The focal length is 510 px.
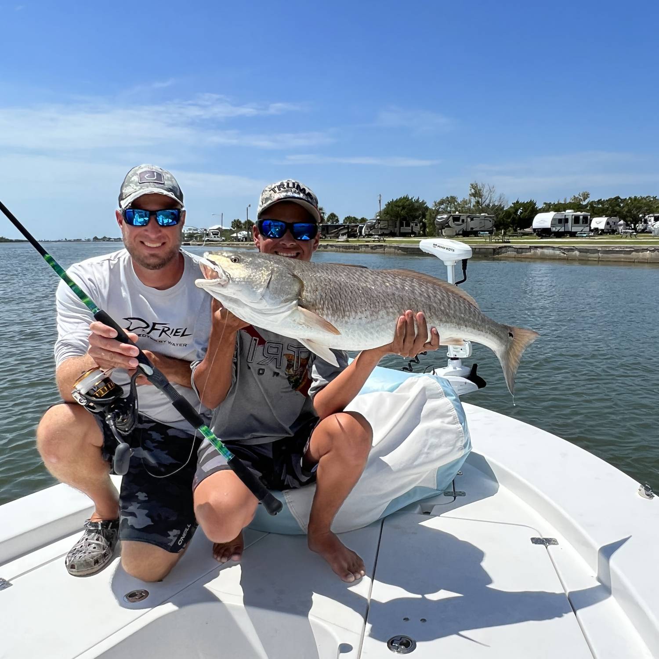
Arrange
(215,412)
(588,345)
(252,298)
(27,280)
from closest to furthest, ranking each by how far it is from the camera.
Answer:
(252,298), (215,412), (588,345), (27,280)

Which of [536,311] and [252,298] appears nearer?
[252,298]

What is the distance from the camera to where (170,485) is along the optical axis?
2922 millimetres

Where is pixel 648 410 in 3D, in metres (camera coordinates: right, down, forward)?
(5.65, 1.44, 9.06)

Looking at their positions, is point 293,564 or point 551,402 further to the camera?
point 551,402

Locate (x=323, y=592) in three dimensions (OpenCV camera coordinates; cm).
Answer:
(-3, 129, 251)

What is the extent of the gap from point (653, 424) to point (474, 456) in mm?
6437

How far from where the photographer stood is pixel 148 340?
10.1 ft

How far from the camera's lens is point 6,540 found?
278 centimetres

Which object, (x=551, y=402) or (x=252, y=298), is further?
(x=551, y=402)

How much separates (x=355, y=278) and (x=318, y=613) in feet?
5.43

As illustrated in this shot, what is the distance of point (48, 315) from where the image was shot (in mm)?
16609

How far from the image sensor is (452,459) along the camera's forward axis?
329 cm

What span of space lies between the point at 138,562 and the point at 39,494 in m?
1.14

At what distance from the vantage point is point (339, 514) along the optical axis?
119 inches

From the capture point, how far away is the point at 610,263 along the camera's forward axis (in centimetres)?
3806

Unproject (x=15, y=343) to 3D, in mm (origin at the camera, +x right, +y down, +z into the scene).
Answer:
(-7813, 355, 12742)

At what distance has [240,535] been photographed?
9.72ft

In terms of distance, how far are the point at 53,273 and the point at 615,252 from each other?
40554mm

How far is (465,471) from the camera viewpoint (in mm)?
3734

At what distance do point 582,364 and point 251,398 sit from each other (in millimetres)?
11201

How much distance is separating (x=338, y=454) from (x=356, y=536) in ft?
2.22

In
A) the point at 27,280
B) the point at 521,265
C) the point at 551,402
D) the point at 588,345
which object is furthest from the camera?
the point at 521,265
